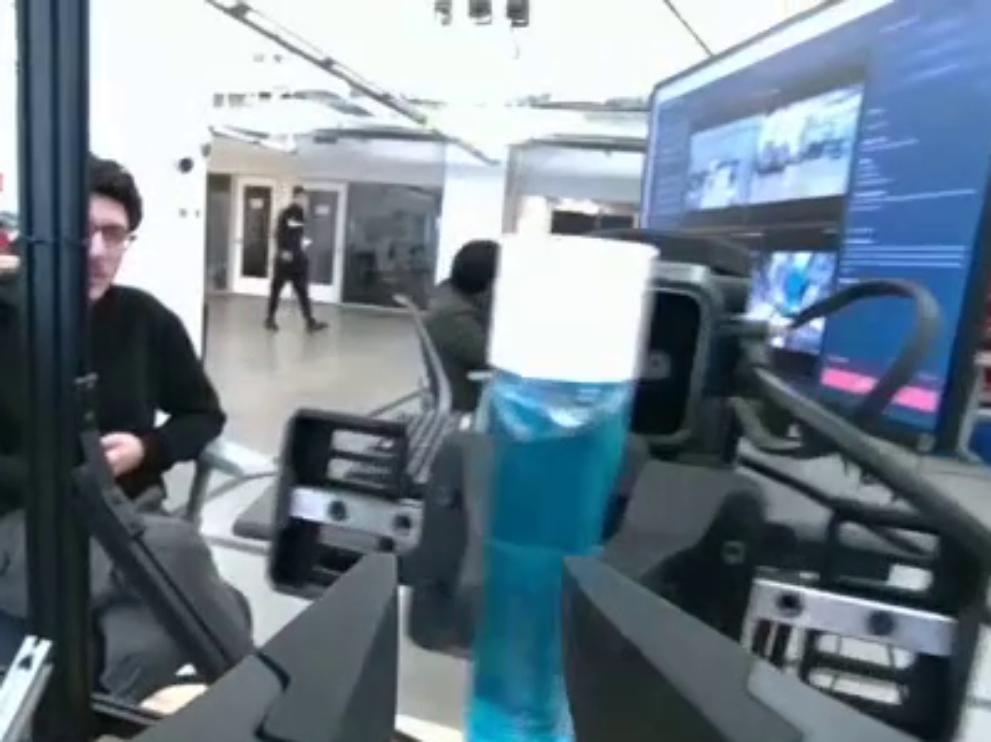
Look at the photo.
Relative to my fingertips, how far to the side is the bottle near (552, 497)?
Right 1.2 cm
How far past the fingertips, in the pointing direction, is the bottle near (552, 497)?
1.5 cm
